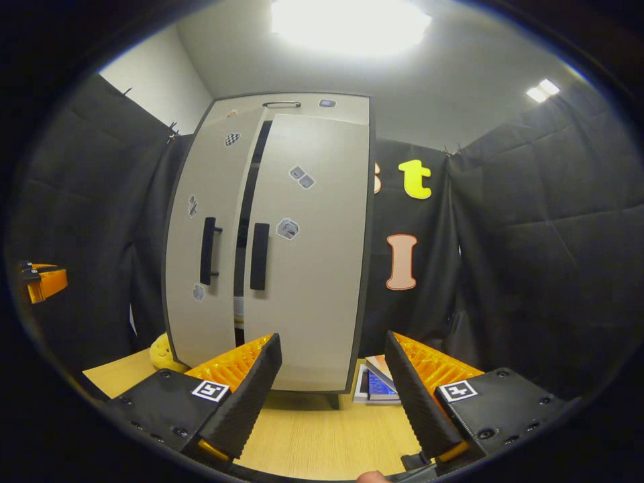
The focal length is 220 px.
Question: is the point at [449, 151] further away than 2 meters from cam
(Y/N)
Answer: N

Question: How much more depth does the point at [473, 231] have than the point at [247, 282]? (in m)
Answer: 0.457 meters

Question: Guess how far the point at [302, 159] is from the lens. (in m)
Answer: 0.403 meters

Question: How much distance separates the camera from the point at [353, 152]? (in m)
Answer: 0.442 meters

Question: what depth is the point at [288, 380] at
(in m)
Answer: 0.382 meters

Question: Please tell me the depth of the point at [331, 241] as seen from the camera. (in m)
Answer: 0.417 meters

Question: Report the point-to-point distance between the point at [449, 151] and the point at [473, 231]. (in m)
Answer: 0.630 meters

